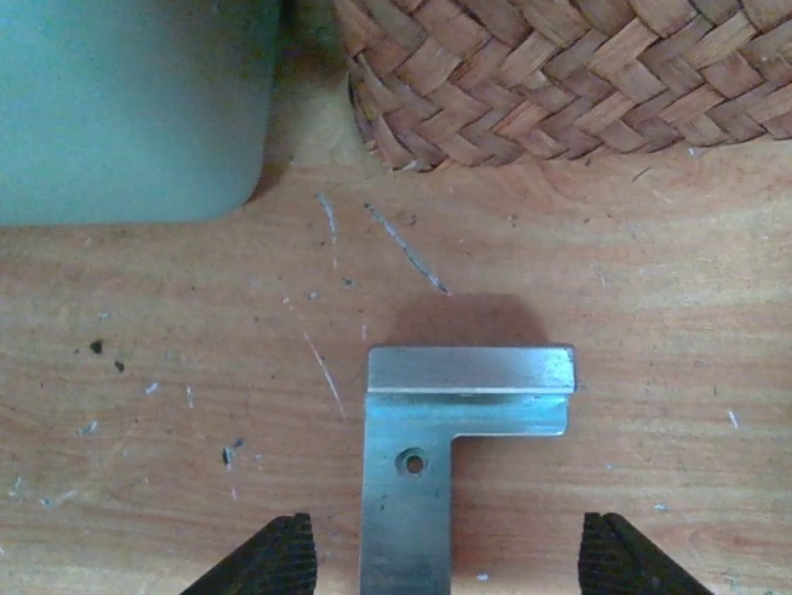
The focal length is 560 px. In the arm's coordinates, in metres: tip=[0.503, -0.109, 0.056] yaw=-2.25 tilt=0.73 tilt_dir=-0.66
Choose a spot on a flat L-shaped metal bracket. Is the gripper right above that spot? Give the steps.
Flat L-shaped metal bracket: pixel (418, 481)
Where the gripper would land: (449, 533)
Error right in the image ≈ -0.007 m
Error up in the image ≈ 0.011 m
Image right, in the arm's axes = (cos(yaw), sin(yaw)) = (cos(-2.25), sin(-2.25)) = (-0.628, -0.778)
Image up, in the arm's axes = (-sin(yaw), cos(yaw)) = (0.778, -0.628)
Move = error right × image right + error up × image up = -0.007 × (-0.628, -0.778) + 0.011 × (0.778, -0.628) = (0.013, -0.001) m
Goal = tip + move = (0.503, -0.109) + (0.013, -0.001) = (0.516, -0.110) m
Distance to move = √(0.013² + (-0.001)²) = 0.013 m
Lined up (within 0.02 m)? 0.013 < 0.02, so yes
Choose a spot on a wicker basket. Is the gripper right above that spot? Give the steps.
Wicker basket: pixel (604, 73)
Where the gripper would land: (449, 533)
Error right in the image ≈ 0.033 m
Error up in the image ≈ 0.090 m
Image right, in the arm's axes = (cos(yaw), sin(yaw)) = (cos(-2.25), sin(-2.25)) = (-0.628, -0.778)
Image up, in the arm's axes = (-sin(yaw), cos(yaw)) = (0.778, -0.628)
Move = error right × image right + error up × image up = 0.033 × (-0.628, -0.778) + 0.090 × (0.778, -0.628) = (0.049, -0.082) m
Goal = tip + move = (0.503, -0.109) + (0.049, -0.082) = (0.552, -0.191) m
Distance to move = √(0.049² + (-0.082)²) = 0.096 m
Lined up (within 0.02 m)? 0.096 ≥ 0.02, so no
